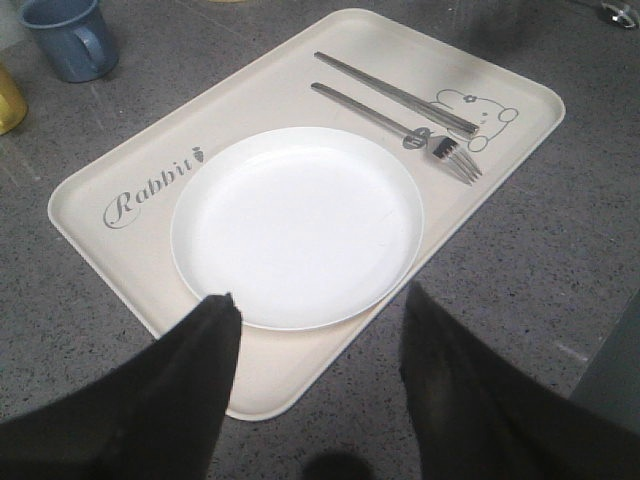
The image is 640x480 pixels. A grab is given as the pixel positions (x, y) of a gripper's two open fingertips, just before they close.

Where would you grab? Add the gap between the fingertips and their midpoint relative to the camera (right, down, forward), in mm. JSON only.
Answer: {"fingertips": [[425, 143], [461, 167]], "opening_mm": 37, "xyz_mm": [102, -52, 408]}

